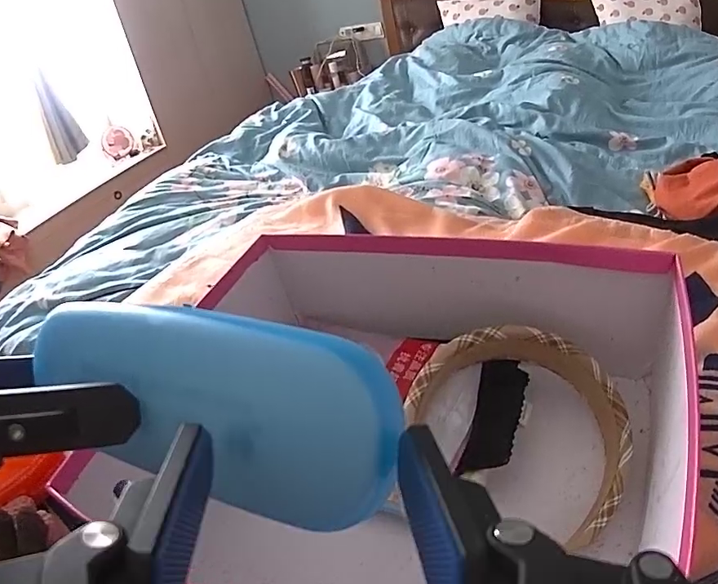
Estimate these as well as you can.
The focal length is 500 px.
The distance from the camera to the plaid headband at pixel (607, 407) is 0.27 m.
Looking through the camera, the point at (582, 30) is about 1.49 m away.
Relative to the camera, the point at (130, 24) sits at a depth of 2.04 m.
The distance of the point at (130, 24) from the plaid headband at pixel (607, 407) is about 2.58 m.
